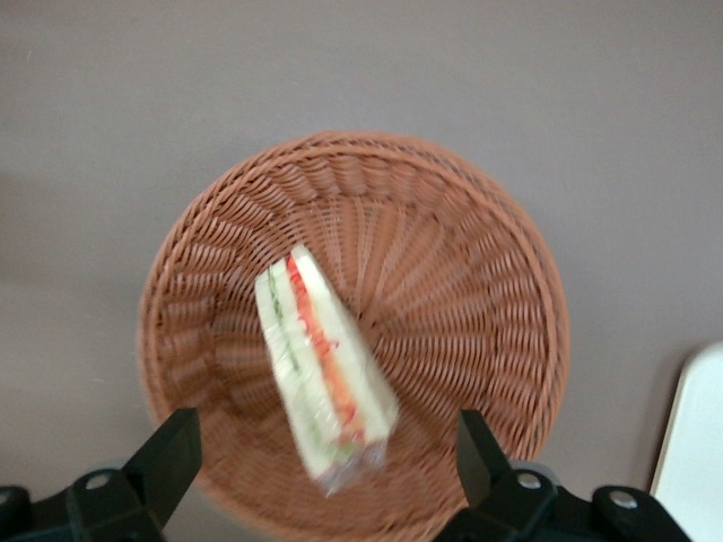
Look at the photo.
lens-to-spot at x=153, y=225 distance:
34.2 centimetres
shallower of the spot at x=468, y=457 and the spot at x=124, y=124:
the spot at x=468, y=457
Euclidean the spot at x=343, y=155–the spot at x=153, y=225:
16.6 centimetres
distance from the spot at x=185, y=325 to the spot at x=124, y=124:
16.3 centimetres
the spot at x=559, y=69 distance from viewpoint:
33.6 centimetres
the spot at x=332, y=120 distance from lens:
33.7 centimetres
